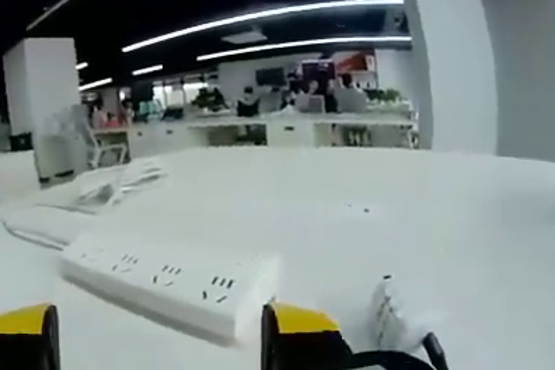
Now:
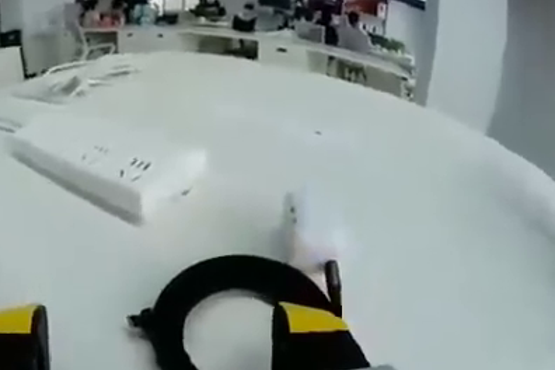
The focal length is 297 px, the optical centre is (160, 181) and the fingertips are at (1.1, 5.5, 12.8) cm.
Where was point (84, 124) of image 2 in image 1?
[136, 238]
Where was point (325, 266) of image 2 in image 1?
[424, 340]
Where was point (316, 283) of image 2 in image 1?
[419, 358]
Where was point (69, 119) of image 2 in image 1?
[117, 234]
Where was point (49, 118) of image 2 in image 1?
[96, 234]
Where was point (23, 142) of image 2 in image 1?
[77, 264]
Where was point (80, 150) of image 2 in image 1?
[149, 272]
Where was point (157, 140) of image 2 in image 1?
[222, 250]
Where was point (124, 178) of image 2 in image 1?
[208, 300]
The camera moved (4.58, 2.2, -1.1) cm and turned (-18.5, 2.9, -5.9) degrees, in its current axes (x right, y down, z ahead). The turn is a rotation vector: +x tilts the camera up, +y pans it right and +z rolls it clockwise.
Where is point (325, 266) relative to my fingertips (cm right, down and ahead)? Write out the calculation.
In image 1: (424, 340)
Lens distortion: too large to triangulate
Estimated depth ≈ 14.3 cm
Right of the camera ≈ 9.3 cm
Down from the camera ≈ 4.8 cm
Offset = (right, down, depth) - fingertips = (9.3, 4.8, 14.3) - (1.1, 5.5, 12.8) = (8.2, -0.7, 1.5) cm
Between the fingers? no
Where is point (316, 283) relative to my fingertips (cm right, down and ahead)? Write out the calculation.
In image 1: (419, 358)
Lens distortion: too large to triangulate
Estimated depth ≈ 14.7 cm
Right of the camera ≈ 9.0 cm
Down from the camera ≈ 5.9 cm
Offset = (right, down, depth) - fingertips = (9.0, 5.9, 14.7) - (1.1, 5.5, 12.8) = (7.9, 0.4, 1.9) cm
Between the fingers? no
